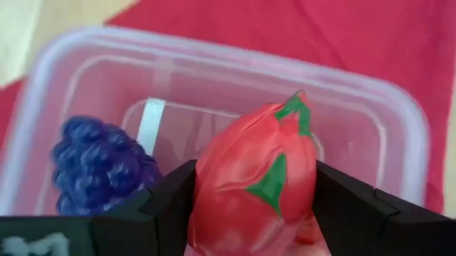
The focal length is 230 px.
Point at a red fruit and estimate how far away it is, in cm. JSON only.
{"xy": [255, 182], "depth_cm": 7.7}
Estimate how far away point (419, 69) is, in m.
0.148
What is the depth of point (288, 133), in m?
0.083
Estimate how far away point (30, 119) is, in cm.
9.8
